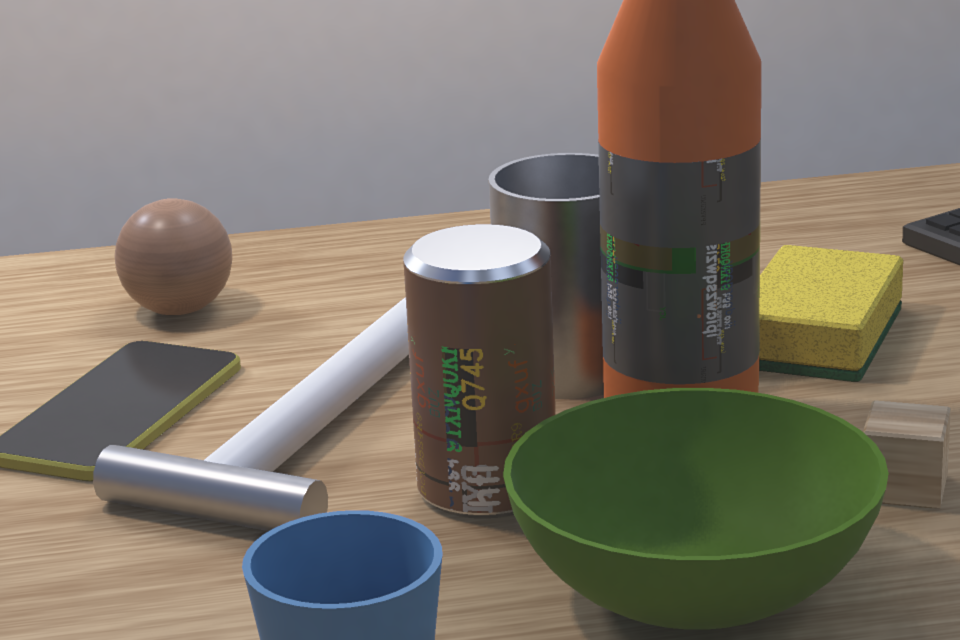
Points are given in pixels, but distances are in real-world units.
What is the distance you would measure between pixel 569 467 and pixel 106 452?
8.71 inches

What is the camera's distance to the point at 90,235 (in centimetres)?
146.1

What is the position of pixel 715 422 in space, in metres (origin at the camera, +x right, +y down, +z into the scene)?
(0.106, 0.046, 0.941)

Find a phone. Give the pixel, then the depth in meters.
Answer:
(115, 407), 1.067 meters

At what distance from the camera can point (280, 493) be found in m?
0.94

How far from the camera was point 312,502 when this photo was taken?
0.94 meters

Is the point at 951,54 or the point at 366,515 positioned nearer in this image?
the point at 366,515

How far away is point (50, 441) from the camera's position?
1033 millimetres

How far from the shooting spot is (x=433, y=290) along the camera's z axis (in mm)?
915

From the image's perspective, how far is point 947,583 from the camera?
2.902 ft

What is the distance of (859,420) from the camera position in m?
1.03

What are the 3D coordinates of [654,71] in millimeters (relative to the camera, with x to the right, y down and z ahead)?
(78, -111, 934)

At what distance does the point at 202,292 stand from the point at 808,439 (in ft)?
1.32

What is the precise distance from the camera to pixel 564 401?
1.07 m

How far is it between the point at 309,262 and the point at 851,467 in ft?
1.54

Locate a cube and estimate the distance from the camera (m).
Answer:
(912, 450), 0.937 m

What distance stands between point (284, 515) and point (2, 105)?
584 millimetres

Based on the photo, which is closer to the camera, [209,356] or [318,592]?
[318,592]

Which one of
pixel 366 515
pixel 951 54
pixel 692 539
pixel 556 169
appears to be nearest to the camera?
pixel 366 515
